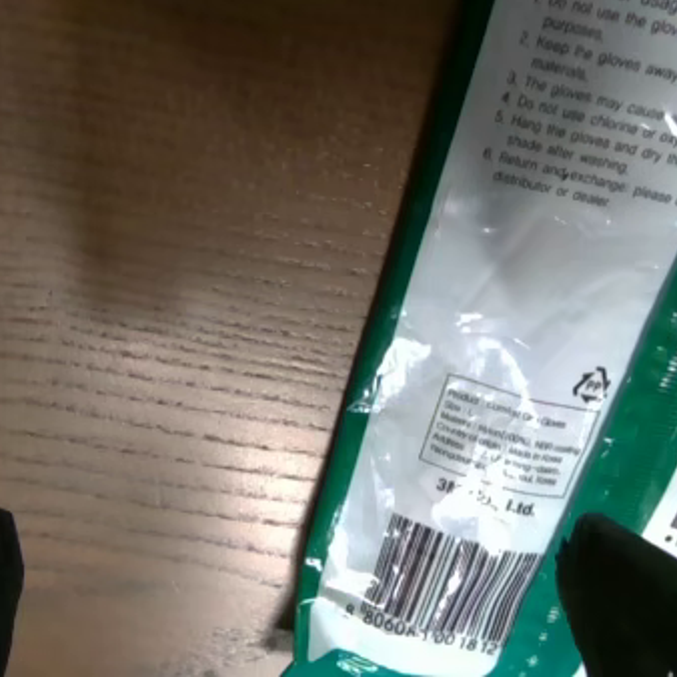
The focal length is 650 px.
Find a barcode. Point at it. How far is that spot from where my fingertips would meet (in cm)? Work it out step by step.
Where the fingertips would meet: pixel (280, 547), depth ≈ 9.5 cm
Barcode: pixel (449, 587), depth ≈ 15.8 cm
Forward = object depth - fingertip depth = 15.8 - 9.5 = 6.3 cm
Right of the fingertips ≈ 4.1 cm
Down from the fingertips ≈ 3.2 cm
Straight-line distance = sqrt(forward^2 + right^2 + down^2) = sqrt(6.3^2 + 4.1^2 + 3.2^2) = 8.2 cm
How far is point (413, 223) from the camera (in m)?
0.132
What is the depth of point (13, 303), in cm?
14.2
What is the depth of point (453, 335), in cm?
13.8
